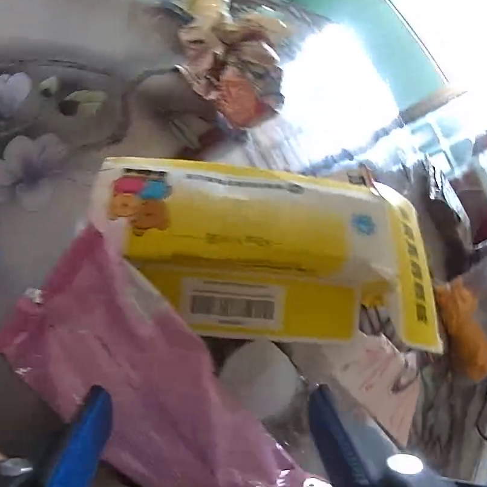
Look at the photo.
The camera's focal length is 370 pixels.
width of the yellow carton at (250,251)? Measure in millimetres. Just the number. 67
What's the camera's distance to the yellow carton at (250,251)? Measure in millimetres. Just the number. 132
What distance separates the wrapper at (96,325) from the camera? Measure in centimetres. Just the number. 12.4
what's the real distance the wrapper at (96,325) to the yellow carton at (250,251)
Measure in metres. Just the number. 0.060
